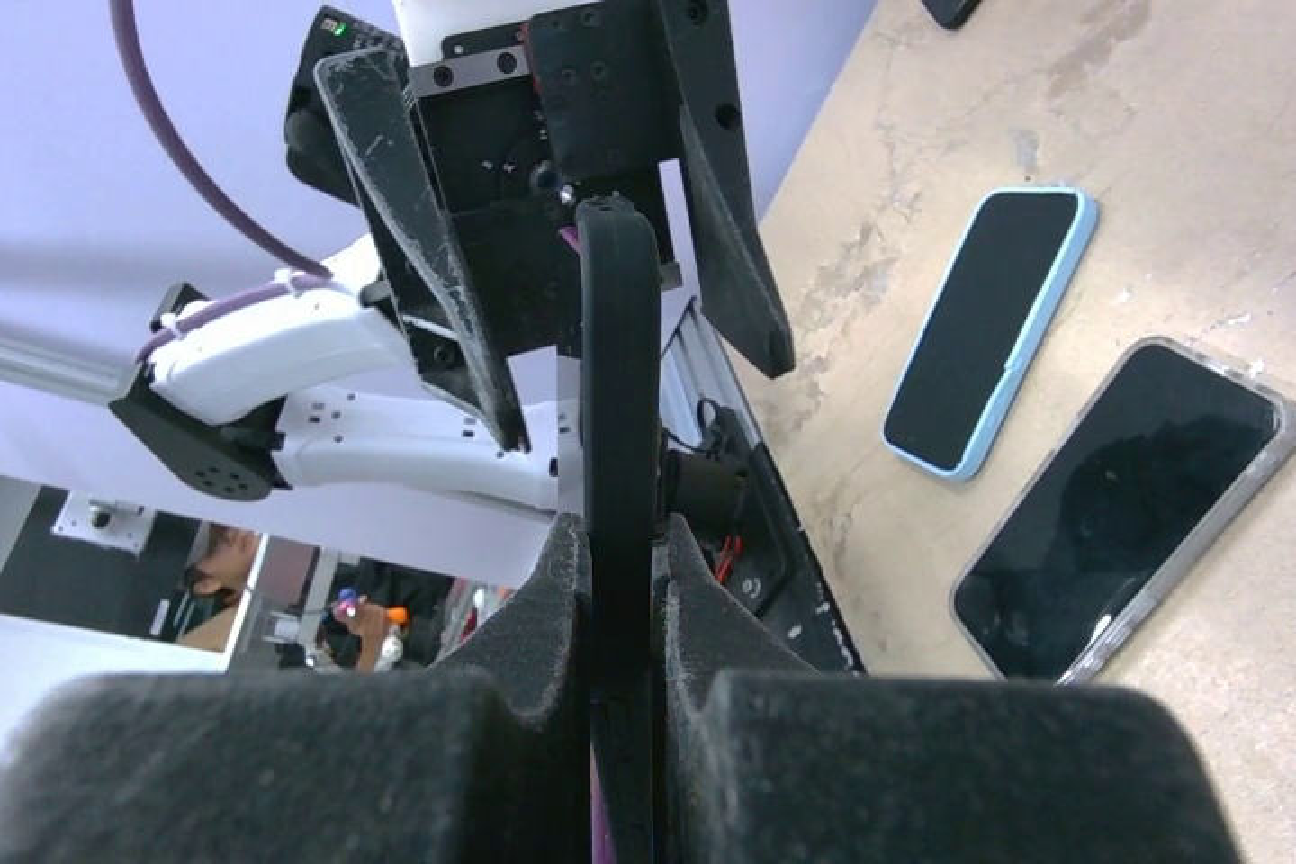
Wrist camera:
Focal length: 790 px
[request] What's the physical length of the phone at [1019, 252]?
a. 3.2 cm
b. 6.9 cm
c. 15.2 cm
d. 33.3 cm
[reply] c
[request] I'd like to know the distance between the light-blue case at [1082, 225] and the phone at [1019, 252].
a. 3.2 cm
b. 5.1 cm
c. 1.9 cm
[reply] a
